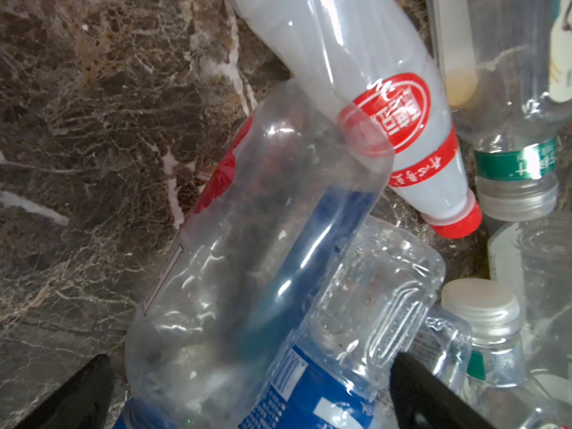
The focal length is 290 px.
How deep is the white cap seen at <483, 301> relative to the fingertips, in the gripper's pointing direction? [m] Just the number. 0.073
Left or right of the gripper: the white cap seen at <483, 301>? right
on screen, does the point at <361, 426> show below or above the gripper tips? below
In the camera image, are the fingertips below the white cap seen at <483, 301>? yes
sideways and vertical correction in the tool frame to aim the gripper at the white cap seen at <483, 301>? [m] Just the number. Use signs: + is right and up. 0.146, -0.043
